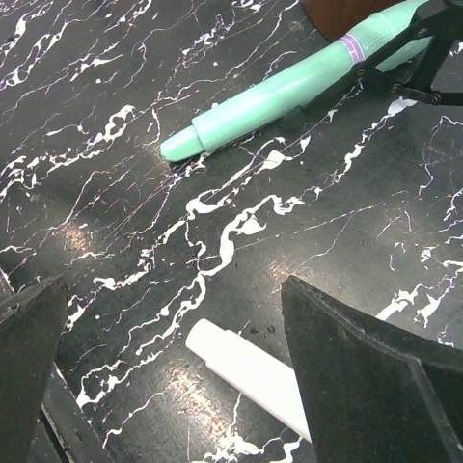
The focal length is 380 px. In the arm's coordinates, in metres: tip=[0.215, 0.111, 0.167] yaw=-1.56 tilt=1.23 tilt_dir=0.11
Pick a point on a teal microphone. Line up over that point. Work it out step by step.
Teal microphone: pixel (281, 91)
Going straight down, the gripper lands at: (227, 328)
Gap right in the picture: about 0.057 m
Gap up in the picture: about 0.180 m
Picture right, in the arm's axes = (cos(yaw), sin(yaw)) = (cos(-1.56), sin(-1.56)) = (0.011, -1.000)
Picture up, in the arm's axes = (-sin(yaw), cos(yaw)) = (1.000, 0.011)
Move = gap right * picture right + gap up * picture up = 0.057 * (0.011, -1.000) + 0.180 * (1.000, 0.011) = (0.181, -0.055) m
New position = tip + move = (0.215, 0.111) + (0.181, -0.055) = (0.396, 0.056) m
Length of the move = sqrt(0.181^2 + (-0.055)^2) = 0.189 m
Already lined up (within 0.02 m)? 0.189 >= 0.02, so no
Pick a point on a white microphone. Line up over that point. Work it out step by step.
White microphone: pixel (254, 374)
Going straight down, the gripper lands at: (227, 328)
Gap right in the picture: about 0.020 m
Gap up in the picture: about -0.033 m
Picture right, in the arm's axes = (cos(yaw), sin(yaw)) = (cos(-1.56), sin(-1.56)) = (0.011, -1.000)
Picture up, in the arm's axes = (-sin(yaw), cos(yaw)) = (1.000, 0.011)
Move = gap right * picture right + gap up * picture up = 0.020 * (0.011, -1.000) + (-0.033) * (1.000, 0.011) = (-0.033, -0.020) m
New position = tip + move = (0.215, 0.111) + (-0.033, -0.020) = (0.182, 0.091) m
Length of the move = sqrt((-0.033)^2 + (-0.020)^2) = 0.039 m
Already lined up (within 0.02 m)? 0.039 >= 0.02, so no
